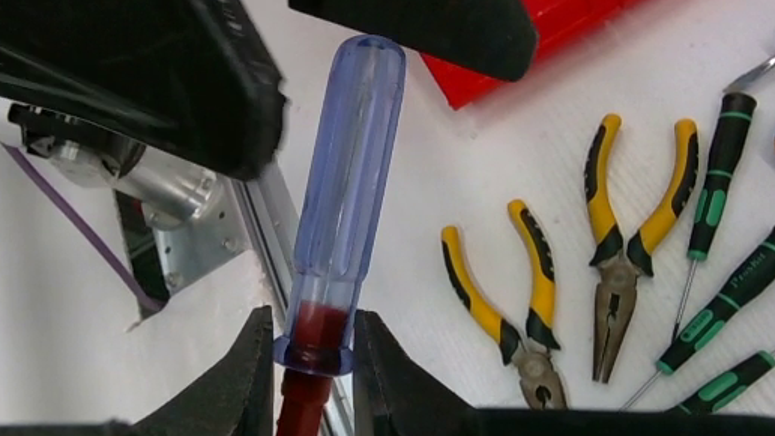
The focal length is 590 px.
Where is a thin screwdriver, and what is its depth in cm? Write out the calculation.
Pixel: (736, 115)
Edges: (671, 337), (742, 93)
Size in pixels = sqrt((742 - 671)^2 + (337 - 93)^2) = 254 px
Actual size ≈ 14.3 cm
Distance from the camera = focal length * actual size / size in pixels = 590 * 14.3 / 254 = 33.2 cm
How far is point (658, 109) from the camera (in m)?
0.363
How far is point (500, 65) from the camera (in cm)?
14.6
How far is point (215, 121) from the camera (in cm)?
7.4
